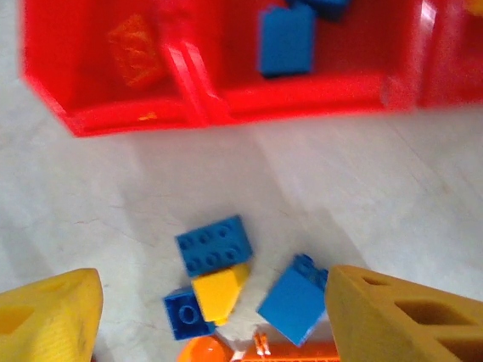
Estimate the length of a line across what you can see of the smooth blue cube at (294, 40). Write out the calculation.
Actual size ~ 3.2 cm
Edge pixels: (260, 39), (314, 41)
Size in pixels = sqrt((314 - 260)**2 + (41 - 39)**2) = 54 px
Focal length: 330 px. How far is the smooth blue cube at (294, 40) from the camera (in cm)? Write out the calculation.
Depth = focal length * actual size / size in pixels = 330 * 3.2 / 54 = 19.6 cm
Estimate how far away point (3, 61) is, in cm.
34.7
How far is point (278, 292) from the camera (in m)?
0.207
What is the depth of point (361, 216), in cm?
21.8
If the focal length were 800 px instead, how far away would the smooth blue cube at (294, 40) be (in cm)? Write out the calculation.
Depth = focal length * actual size / size in pixels = 800 * 3.2 / 54 = 47.4 cm
